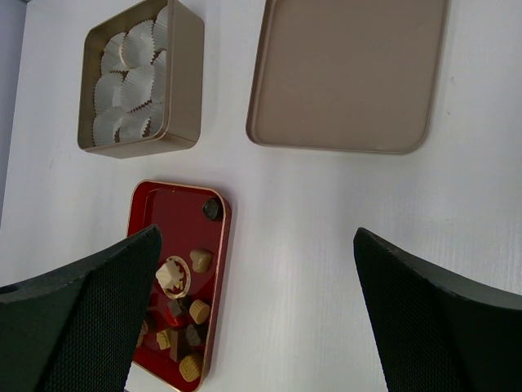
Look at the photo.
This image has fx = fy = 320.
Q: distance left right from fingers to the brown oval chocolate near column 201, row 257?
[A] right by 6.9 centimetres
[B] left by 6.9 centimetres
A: [B] left by 6.9 centimetres
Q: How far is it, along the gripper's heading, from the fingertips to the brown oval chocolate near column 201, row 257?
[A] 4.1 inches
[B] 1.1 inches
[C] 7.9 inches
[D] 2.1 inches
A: [A] 4.1 inches
